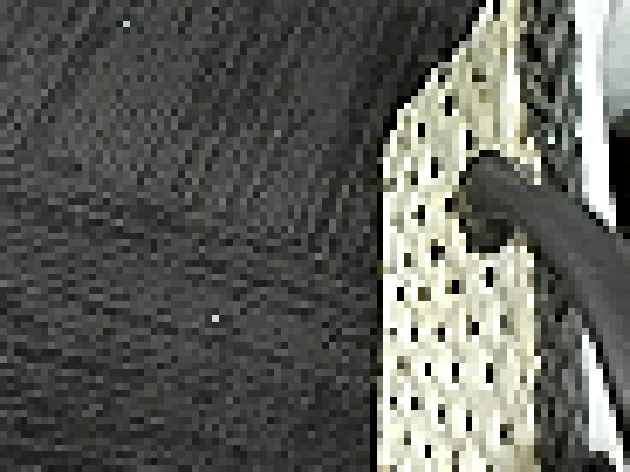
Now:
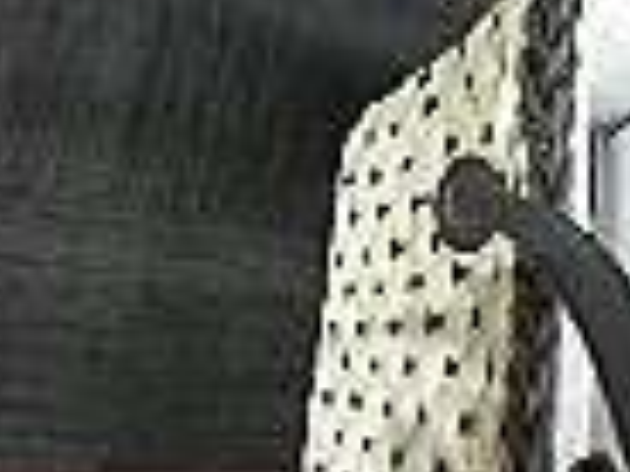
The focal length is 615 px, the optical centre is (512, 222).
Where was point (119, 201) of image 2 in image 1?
[305, 253]
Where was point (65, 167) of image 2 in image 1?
[243, 191]
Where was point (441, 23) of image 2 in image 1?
out of view
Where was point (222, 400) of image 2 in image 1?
out of view
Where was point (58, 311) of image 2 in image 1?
[189, 413]
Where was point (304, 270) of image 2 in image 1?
hidden
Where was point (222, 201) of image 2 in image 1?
hidden
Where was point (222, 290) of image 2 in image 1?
hidden
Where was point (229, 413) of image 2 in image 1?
out of view
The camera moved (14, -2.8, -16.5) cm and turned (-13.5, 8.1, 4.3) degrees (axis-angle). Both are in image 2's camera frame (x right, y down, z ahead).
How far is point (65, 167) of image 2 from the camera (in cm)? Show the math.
Same point in image 1: (243, 191)
Lens distortion: small
Corrected for the turn = (243, 191) rotated by (13.5, -8.1, -4.3) degrees = (111, 59)
Shift in y = 59 - 167 = -108 px
Pixels from centre = 59 - 222 = -163 px
Depth = (focal length × move down - pixels from centre × move ahead) / shift = (615 × (-2.8) - (-163) × (-16.5)) / (-108) = (-1722 - 2689.5) / (-108) = -4411.5 / (-108) = 40.8 cm
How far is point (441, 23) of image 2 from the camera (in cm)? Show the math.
Same point in image 1: out of view, so can't triangulate
Depth ≈ 56.5 cm
